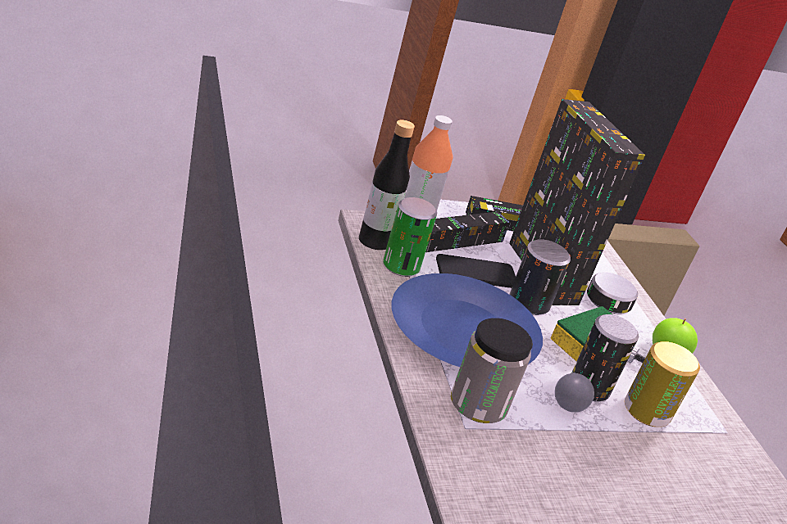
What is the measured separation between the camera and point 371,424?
247.7 centimetres

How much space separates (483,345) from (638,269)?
175.4cm

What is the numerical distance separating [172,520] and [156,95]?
291.0 cm

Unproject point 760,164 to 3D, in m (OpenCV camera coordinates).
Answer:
(2.148, -0.569, 5.011)

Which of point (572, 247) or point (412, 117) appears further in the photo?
point (412, 117)

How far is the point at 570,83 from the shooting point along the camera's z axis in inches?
132.82

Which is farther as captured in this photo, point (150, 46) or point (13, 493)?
point (150, 46)

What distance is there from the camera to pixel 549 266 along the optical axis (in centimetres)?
138.5

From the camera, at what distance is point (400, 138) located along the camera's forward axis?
1.403 meters

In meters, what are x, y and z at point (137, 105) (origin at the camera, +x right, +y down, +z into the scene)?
(-1.138, -0.697, 3.800)

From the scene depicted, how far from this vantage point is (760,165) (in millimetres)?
5000

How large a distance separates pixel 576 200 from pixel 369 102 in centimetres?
312.6

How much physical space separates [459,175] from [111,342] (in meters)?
1.954

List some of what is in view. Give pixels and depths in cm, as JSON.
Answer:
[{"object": "bottle", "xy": [387, 189], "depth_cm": 143.7}, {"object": "can", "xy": [661, 384], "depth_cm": 122.6}]

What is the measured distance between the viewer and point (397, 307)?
134.0 cm

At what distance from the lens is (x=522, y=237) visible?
158.0 centimetres

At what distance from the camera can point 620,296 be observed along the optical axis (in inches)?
58.66

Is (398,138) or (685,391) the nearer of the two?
(685,391)
